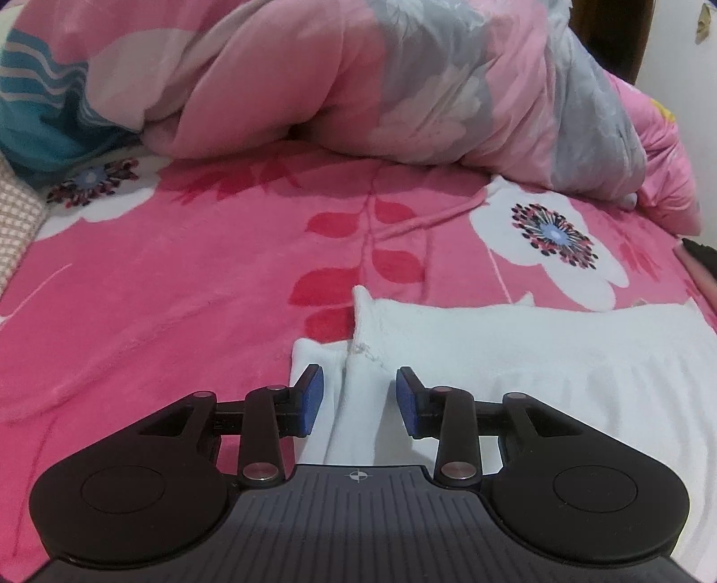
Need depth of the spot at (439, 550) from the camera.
39 millimetres
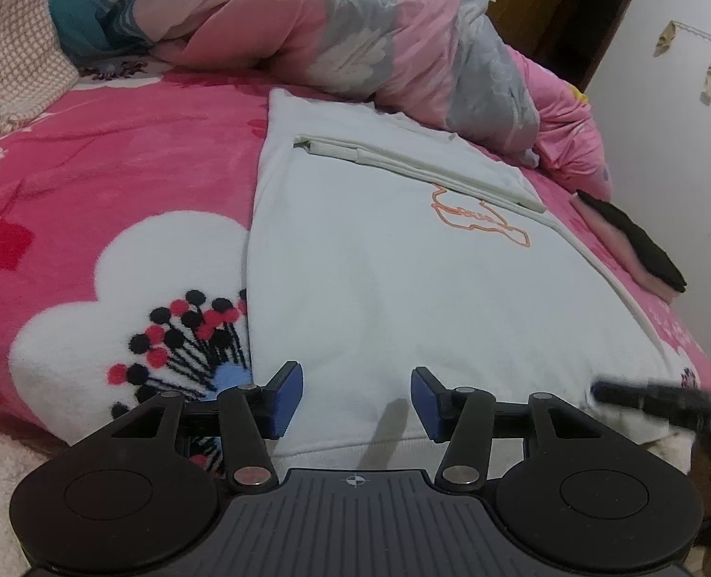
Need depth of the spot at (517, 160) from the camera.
743 millimetres
